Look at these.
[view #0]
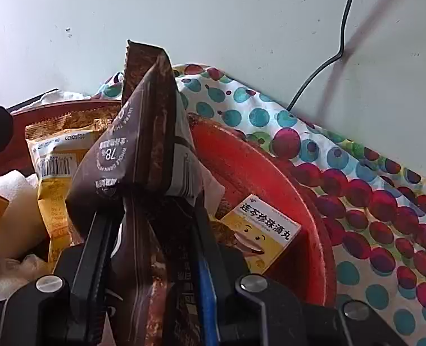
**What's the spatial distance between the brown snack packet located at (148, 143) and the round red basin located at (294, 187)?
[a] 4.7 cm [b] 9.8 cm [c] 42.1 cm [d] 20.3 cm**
d

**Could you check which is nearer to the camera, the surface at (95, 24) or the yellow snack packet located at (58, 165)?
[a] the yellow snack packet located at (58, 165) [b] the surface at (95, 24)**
a

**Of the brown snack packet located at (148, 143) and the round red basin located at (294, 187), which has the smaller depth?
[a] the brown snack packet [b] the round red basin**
a

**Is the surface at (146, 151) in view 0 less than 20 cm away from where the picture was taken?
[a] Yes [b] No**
a

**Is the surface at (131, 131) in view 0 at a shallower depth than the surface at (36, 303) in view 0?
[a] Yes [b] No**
b

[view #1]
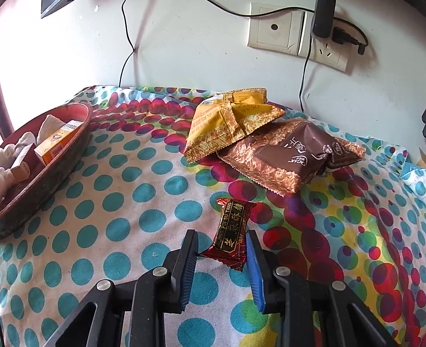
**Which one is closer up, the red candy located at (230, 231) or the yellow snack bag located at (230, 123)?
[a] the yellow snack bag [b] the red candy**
b

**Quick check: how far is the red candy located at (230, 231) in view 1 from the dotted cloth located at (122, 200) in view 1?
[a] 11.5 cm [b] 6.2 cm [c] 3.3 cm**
a

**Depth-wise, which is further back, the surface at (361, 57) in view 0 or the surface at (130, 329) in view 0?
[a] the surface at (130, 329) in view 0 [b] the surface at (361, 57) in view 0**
b

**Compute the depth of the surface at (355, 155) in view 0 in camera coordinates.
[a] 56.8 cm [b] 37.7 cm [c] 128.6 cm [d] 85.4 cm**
b

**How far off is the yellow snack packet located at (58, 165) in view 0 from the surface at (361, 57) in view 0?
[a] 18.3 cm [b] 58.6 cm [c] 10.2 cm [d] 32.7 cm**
d

